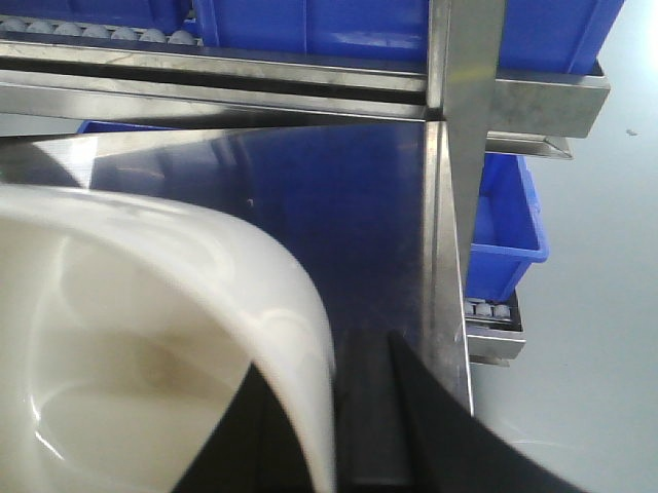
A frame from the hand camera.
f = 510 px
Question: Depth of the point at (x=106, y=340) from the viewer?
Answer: Around 16.6 centimetres

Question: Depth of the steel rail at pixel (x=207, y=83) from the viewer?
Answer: Around 54.1 centimetres

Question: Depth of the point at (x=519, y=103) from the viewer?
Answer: Around 57.0 centimetres

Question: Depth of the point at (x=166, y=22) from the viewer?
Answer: Around 61.3 centimetres

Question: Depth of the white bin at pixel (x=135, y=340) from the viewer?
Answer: Around 16.7 centimetres

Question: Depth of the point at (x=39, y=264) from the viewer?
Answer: Around 15.6 centimetres

